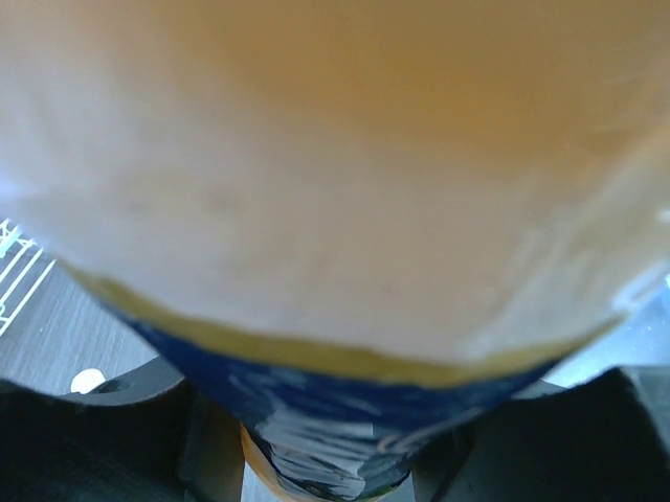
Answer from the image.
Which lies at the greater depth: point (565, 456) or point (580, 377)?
Point (580, 377).
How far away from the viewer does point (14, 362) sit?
45.7 cm.
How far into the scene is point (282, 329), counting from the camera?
5.1 cm.
